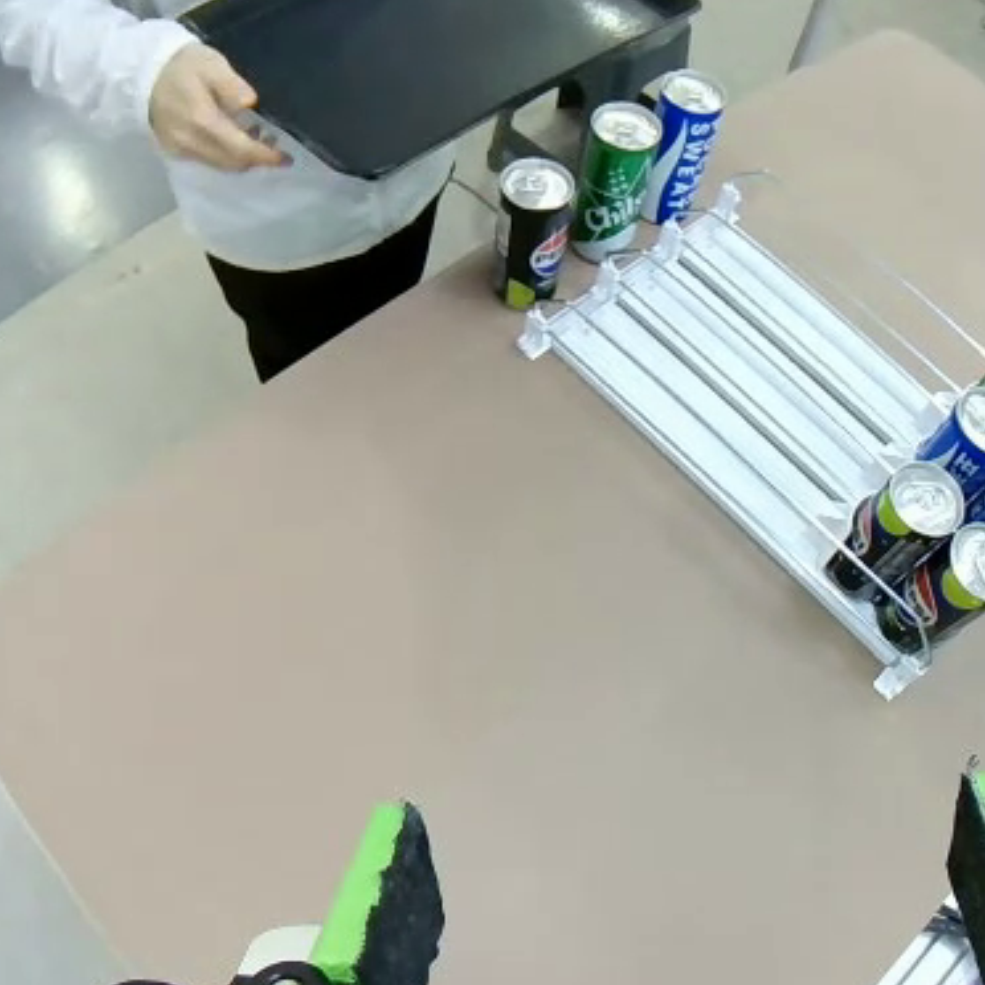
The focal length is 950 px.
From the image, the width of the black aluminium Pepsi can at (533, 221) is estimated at five centimetres.
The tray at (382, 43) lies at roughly sixty centimetres from the camera.
